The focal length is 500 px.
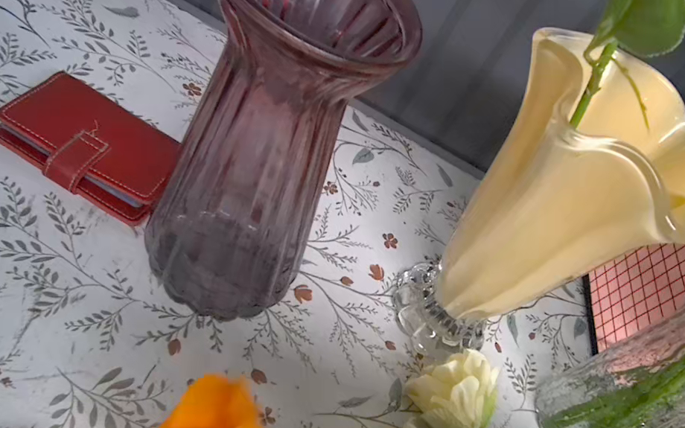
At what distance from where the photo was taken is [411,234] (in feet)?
1.556

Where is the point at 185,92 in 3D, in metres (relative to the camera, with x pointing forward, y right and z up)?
(0.462, -0.131, 0.094)

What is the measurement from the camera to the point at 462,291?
0.363 m

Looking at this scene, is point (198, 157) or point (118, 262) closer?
point (198, 157)

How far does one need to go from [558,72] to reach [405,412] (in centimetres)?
24.1

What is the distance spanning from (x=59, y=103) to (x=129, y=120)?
0.043 meters

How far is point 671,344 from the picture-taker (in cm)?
32.1

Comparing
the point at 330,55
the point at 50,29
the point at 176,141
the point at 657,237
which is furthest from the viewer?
the point at 50,29

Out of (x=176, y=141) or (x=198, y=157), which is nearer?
(x=198, y=157)

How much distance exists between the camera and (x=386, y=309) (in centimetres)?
41.0

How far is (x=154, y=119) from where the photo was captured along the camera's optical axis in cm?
43.1

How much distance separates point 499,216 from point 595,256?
6.1 centimetres

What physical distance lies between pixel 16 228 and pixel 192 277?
0.375 ft

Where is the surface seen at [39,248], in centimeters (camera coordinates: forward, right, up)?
(33.3, -18.6, -2.3)

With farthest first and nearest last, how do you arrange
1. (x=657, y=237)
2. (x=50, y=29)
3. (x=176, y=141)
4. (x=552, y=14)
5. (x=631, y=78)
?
1. (x=552, y=14)
2. (x=50, y=29)
3. (x=176, y=141)
4. (x=631, y=78)
5. (x=657, y=237)

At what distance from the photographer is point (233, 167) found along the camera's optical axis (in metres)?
0.265

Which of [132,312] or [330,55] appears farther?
[132,312]

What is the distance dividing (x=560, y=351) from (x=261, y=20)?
414 mm

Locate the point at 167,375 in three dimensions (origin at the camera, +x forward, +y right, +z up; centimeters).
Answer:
(31.4, -10.7, -9.5)

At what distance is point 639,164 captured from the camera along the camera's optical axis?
0.765 feet

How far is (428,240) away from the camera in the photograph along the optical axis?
0.479 m

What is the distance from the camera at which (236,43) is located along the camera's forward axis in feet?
0.763

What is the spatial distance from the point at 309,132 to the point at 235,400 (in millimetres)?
154
